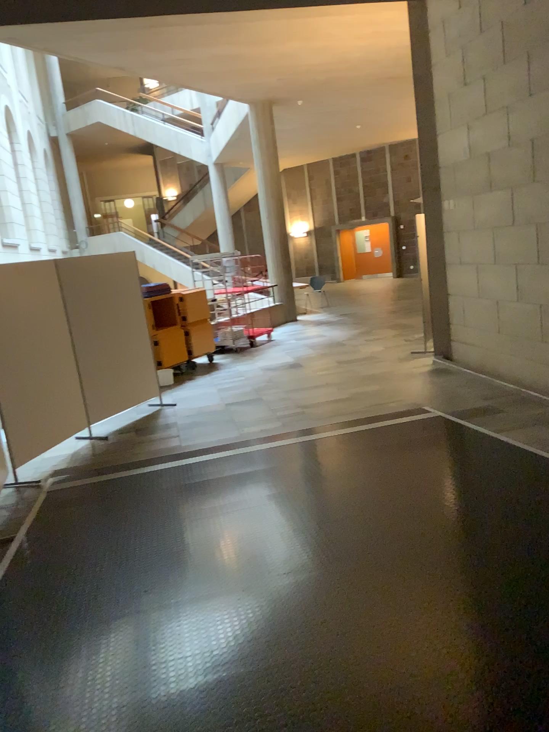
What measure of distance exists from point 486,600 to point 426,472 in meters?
1.67

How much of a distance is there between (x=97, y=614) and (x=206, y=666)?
765 mm

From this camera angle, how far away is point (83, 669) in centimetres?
244

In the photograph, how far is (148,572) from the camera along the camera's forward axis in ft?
10.6

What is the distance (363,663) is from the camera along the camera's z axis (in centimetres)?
222

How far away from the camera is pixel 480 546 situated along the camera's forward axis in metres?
2.99

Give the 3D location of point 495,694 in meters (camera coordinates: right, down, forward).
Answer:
(0.72, 1.09, 2.00)

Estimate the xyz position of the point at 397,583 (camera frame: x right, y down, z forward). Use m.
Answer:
(0.55, 1.00, 2.75)

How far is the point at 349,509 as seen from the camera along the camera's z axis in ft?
12.1

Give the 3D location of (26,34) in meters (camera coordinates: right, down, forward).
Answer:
(-1.35, -1.78, 3.27)

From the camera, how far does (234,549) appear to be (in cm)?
334

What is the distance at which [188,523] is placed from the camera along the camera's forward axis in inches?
150

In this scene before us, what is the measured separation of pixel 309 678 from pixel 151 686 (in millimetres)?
595

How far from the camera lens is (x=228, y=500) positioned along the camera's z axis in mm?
4105

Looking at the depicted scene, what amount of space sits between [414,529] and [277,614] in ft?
3.32

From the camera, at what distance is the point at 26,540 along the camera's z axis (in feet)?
13.4
